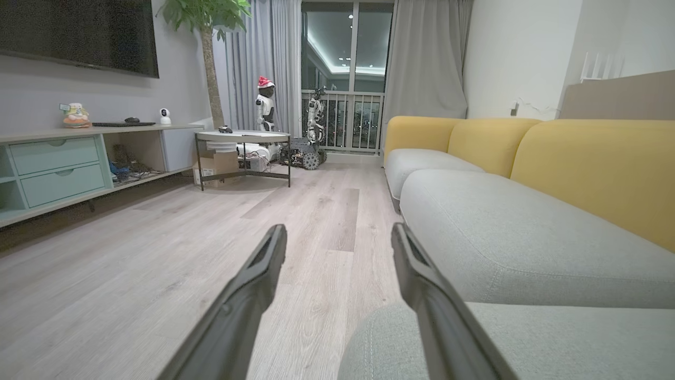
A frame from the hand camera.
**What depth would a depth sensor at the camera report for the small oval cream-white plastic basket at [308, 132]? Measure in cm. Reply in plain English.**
I can't spot any small oval cream-white plastic basket.

**Locate any large grey-green upholstered fabric seat and estimate the distance from the camera (cm).**
[527, 232], 67.6 centimeters

